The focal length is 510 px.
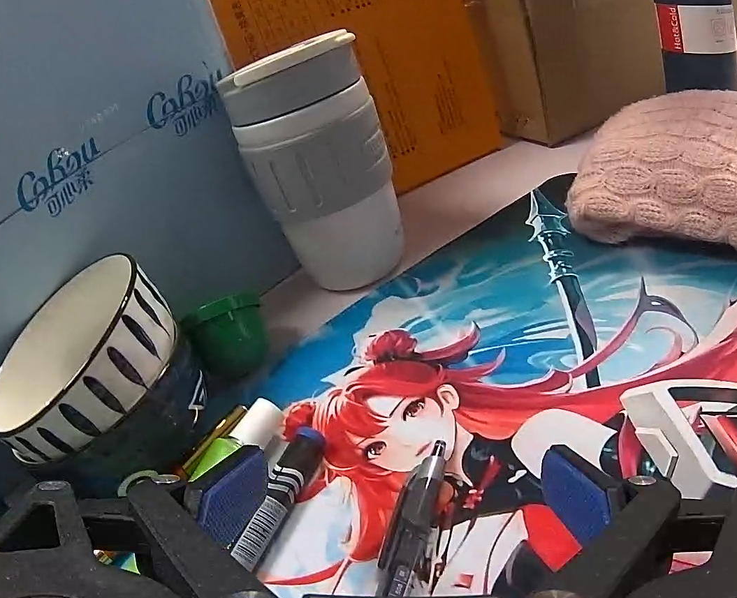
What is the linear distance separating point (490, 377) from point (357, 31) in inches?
10.84

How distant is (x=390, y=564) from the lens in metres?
0.159

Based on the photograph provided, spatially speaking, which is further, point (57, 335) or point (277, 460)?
point (57, 335)

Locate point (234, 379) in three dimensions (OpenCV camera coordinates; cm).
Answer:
(-7.5, 4.5, 28.2)

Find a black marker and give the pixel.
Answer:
(274, 508)

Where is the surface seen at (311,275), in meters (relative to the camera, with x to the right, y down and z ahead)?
(-0.036, -0.015, 0.329)

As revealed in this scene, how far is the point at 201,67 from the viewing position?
0.279 meters

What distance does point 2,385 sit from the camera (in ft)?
0.721

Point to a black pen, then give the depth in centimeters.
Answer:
(418, 515), 16.9 centimeters

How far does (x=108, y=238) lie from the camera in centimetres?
27.3

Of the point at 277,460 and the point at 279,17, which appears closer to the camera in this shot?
the point at 277,460

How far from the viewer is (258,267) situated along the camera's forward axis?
34.1 cm

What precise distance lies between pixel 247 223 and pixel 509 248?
16.5 centimetres

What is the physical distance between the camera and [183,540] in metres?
0.067

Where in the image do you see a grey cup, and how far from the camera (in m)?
(316, 159), 0.266 m

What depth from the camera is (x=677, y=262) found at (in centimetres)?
24.3

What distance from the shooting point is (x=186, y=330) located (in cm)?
26.3

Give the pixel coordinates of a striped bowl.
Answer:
(79, 361)

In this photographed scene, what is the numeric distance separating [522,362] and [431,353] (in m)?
0.046

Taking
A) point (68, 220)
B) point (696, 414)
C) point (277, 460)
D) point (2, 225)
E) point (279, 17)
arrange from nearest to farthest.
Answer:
1. point (696, 414)
2. point (277, 460)
3. point (2, 225)
4. point (68, 220)
5. point (279, 17)

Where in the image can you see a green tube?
(215, 452)

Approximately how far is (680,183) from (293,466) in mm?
240

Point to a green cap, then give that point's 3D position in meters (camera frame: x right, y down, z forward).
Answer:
(229,333), at (-0.073, 0.018, 0.267)
